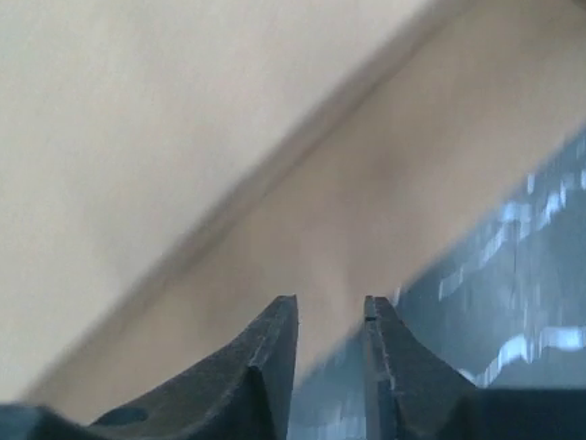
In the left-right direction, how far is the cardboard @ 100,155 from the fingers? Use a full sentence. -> The left/right gap between the gripper fingers and the cardboard @ 100,155 measures 57 millimeters to the left.
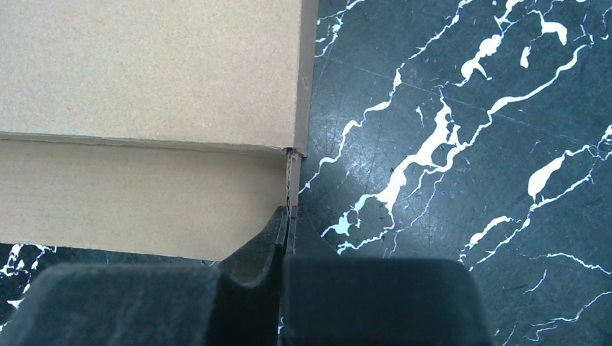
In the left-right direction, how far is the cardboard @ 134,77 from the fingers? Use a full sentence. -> The left/right gap between the gripper fingers and the cardboard @ 134,77 measures 53 millimeters to the left.
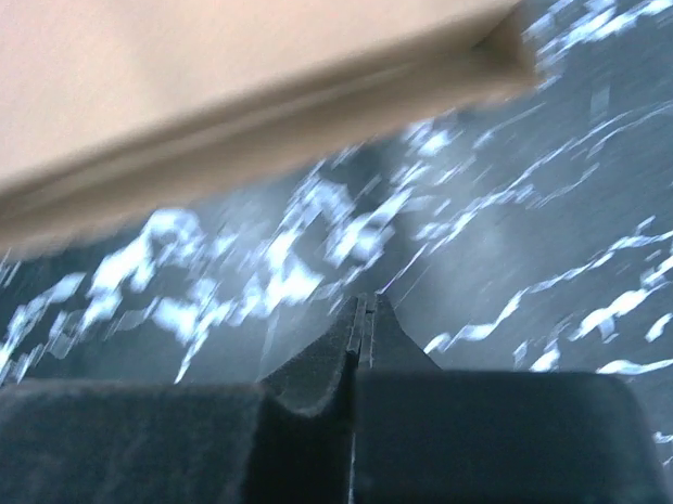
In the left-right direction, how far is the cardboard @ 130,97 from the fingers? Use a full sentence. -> The left/right gap between the gripper fingers and the cardboard @ 130,97 measures 61 millimeters to the left.
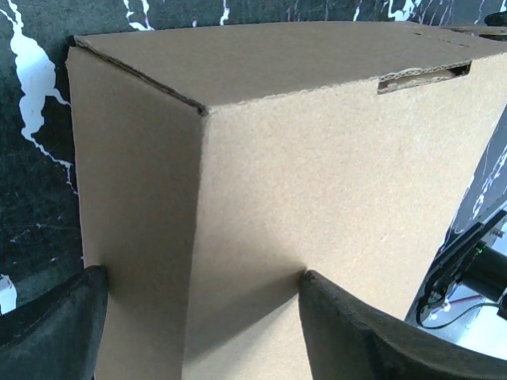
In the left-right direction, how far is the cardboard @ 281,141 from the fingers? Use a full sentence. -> The left/right gap between the gripper fingers and the cardboard @ 281,141 measures 20 millimeters to the right.
